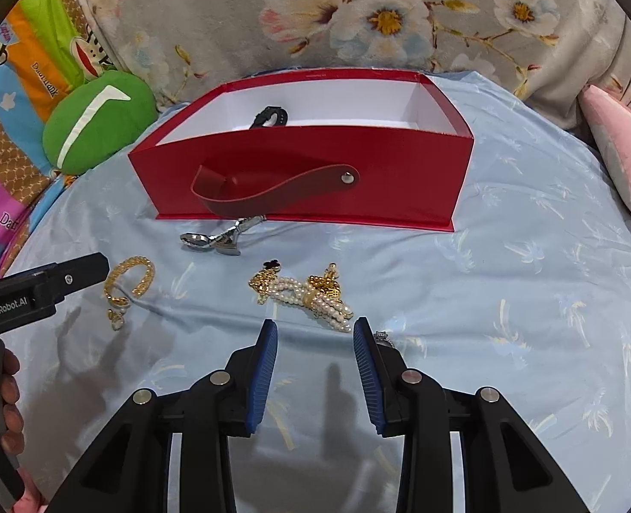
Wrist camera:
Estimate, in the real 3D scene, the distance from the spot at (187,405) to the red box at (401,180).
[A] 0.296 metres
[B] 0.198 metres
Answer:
B
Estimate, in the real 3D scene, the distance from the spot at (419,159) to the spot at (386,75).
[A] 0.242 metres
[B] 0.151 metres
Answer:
A
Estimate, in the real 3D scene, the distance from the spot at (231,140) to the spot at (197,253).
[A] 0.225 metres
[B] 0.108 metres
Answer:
B
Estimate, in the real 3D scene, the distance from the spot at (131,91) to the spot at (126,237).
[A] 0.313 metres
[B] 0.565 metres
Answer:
B
